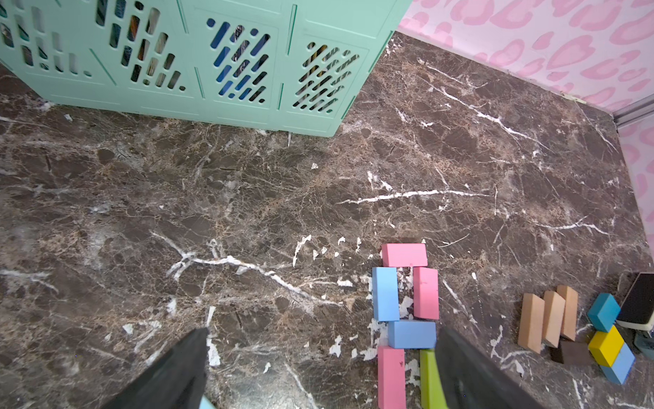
Q1. Camera-to-spot at (169, 96) range in inches?
A1. 10.0 in

Q2. Can you tell how far the spot at (40, 11) is from the camera in inches?
A2. 6.7 in

Q3. Quick sanity check: the spot at (481, 363) more than 1 in out from the camera? Reply YES or NO.
A3. YES

Q4. What distance is there between the spot at (551, 218) and the spot at (550, 196) in inches?
A4. 1.7 in

